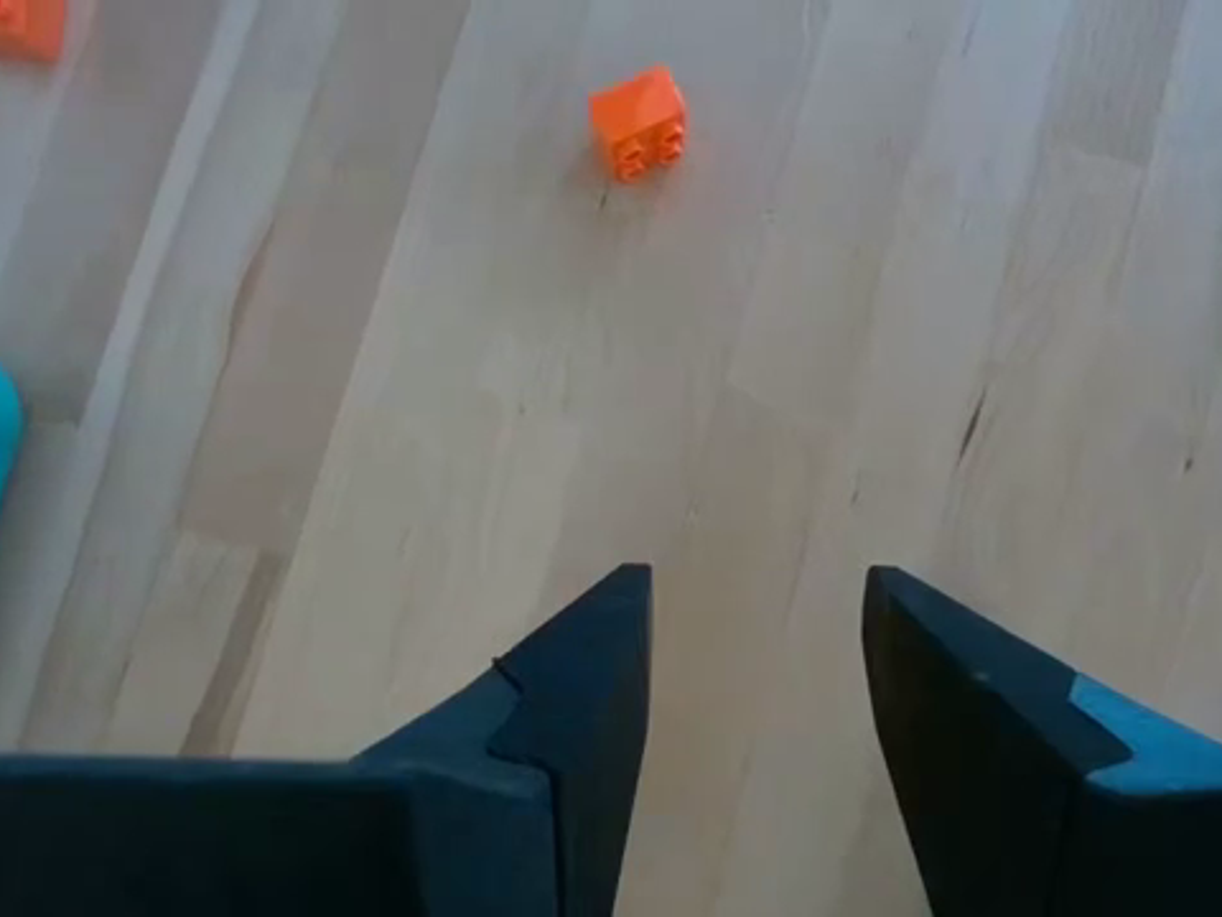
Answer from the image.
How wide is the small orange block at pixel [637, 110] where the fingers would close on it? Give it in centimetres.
3.5 centimetres.
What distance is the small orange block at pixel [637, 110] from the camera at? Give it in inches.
12.2 inches.
